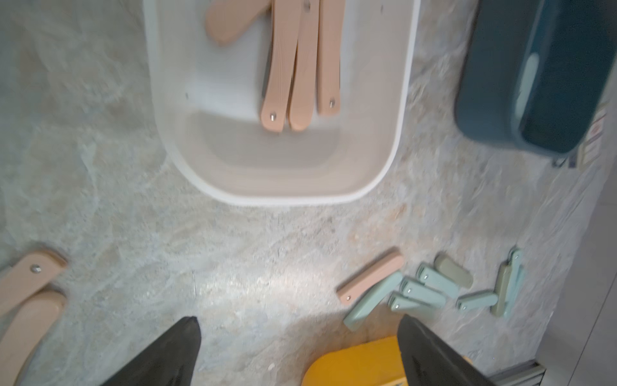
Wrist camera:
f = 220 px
In this image, the depth of the spot at pixel <286, 136> is roughly eight inches.
From where the picture was taken, the spot at pixel <129, 132> is about six inches away.
The spot at pixel <491, 208> lies at roughly thirteen inches from the camera.
Given the spot at pixel <469, 279> and the spot at pixel <262, 283>, the farther one from the lens is the spot at pixel <469, 279>.
Of the spot at pixel <179, 334> and the spot at pixel <315, 164>, the one nearer the lens is the spot at pixel <179, 334>.
